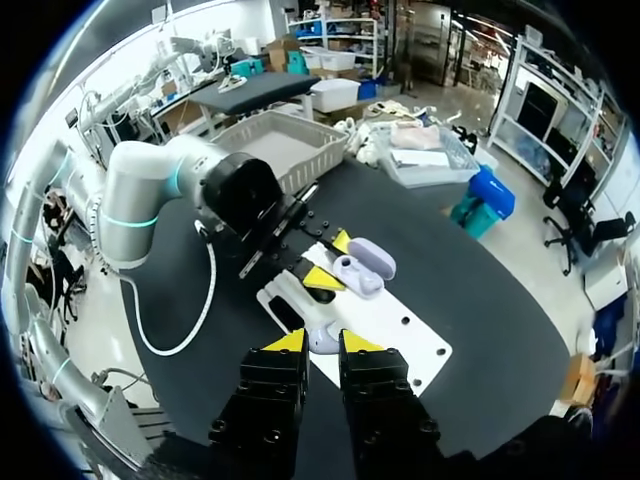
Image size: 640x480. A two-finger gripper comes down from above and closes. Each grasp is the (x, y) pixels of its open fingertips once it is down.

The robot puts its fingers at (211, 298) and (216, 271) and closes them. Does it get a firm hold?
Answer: No

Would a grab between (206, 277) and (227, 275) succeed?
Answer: Yes

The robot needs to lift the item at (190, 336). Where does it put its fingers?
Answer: [[203, 281], [225, 288]]

